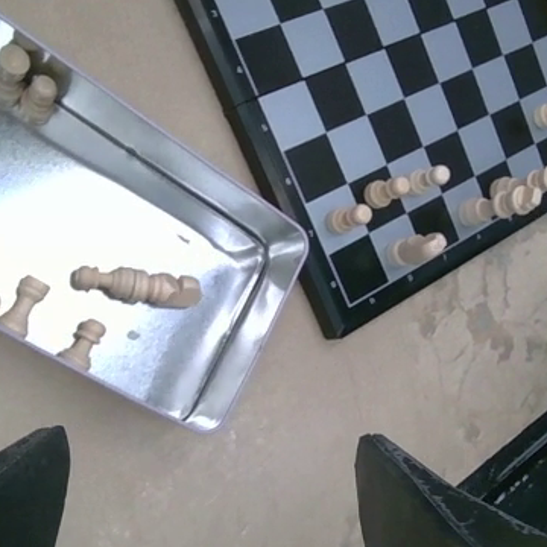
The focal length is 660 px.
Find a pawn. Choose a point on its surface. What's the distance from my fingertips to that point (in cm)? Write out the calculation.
Where the fingertips would meet: at (211, 442), depth: about 14.8 cm
Pawn: at (90, 331), depth: about 32.6 cm
Forward = object depth - fingertip depth = 32.6 - 14.8 = 17.8 cm
Right of the fingertips: about -6.9 cm
Down from the fingertips: about -2.5 cm
Straight-line distance = sqrt(forward^2 + right^2 + down^2) = sqrt(17.8^2 + (-6.9)^2 + (-2.5)^2) = 19.3 cm
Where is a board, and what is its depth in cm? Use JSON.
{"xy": [385, 66], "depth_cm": 39.6}
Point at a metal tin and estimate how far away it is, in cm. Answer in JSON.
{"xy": [90, 193], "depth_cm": 33.2}
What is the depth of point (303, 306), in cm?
38.7
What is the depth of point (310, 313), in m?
0.389
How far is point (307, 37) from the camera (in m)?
0.373
